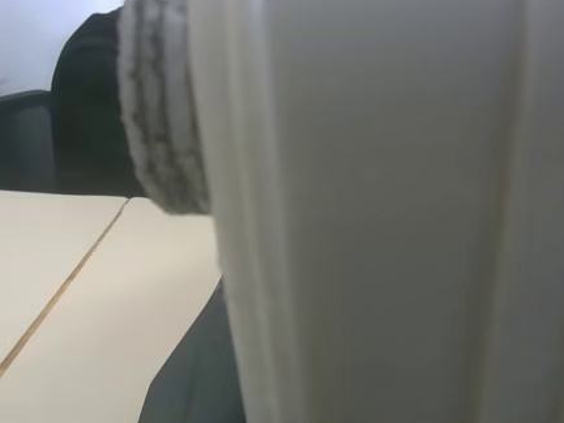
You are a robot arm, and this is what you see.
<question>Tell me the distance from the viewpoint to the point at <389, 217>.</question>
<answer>2.3 inches</answer>
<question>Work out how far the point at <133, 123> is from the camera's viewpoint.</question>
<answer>2.4 inches</answer>
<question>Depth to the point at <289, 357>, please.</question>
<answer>2.4 inches</answer>
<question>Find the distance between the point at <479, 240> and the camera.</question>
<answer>2.3 inches</answer>
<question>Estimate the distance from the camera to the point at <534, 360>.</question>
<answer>2.4 inches</answer>
